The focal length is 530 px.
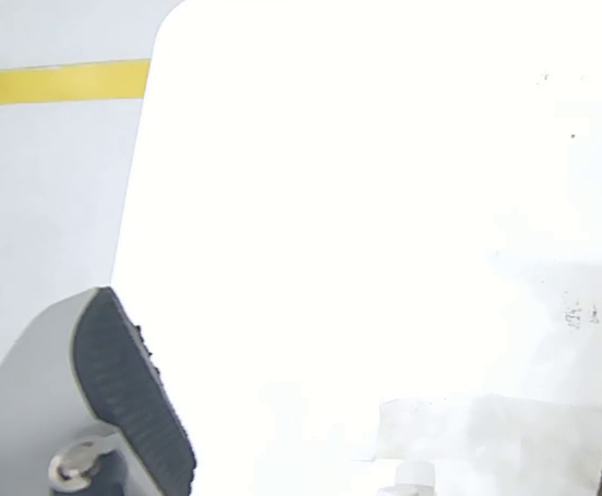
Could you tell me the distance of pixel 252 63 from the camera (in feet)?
1.656

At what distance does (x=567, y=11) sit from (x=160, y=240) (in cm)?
39.5

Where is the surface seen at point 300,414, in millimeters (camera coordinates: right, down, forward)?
(-1, 133, 413)

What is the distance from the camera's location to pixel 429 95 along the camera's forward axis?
1.422 ft

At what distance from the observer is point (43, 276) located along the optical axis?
1349 millimetres

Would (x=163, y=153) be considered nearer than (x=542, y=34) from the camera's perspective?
No

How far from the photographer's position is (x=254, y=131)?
48.8cm

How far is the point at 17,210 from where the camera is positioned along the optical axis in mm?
1424

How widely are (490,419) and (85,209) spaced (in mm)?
1202

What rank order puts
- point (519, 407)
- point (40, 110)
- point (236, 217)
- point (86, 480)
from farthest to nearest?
point (40, 110), point (236, 217), point (519, 407), point (86, 480)

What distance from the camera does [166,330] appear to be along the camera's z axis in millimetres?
476

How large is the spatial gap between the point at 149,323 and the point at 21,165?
115.4 cm

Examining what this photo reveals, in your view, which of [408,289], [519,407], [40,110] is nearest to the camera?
[519,407]

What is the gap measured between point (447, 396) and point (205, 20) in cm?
41.4

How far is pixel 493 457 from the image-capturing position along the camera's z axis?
1.149ft

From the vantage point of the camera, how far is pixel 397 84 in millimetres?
446

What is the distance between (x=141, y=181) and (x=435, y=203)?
27.7 centimetres

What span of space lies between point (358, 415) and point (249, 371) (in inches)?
3.95

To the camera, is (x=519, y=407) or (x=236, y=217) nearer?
(x=519, y=407)

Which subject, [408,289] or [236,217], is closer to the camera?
[408,289]

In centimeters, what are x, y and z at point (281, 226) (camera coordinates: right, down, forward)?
(-1.5, -1.8, 45.7)

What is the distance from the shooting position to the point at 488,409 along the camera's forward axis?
1.179 feet

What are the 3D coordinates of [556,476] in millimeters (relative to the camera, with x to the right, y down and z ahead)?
(179, 162, 330)
